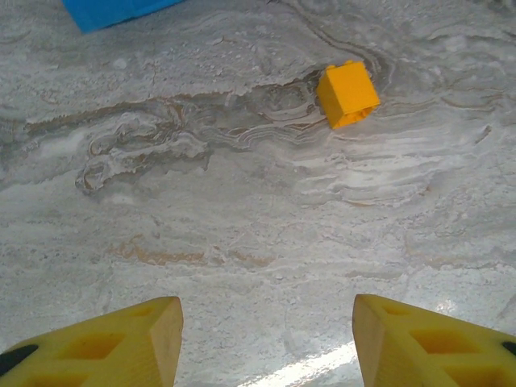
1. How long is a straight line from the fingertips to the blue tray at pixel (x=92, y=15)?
around 249 millimeters
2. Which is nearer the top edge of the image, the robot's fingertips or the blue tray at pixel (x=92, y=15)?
the blue tray at pixel (x=92, y=15)
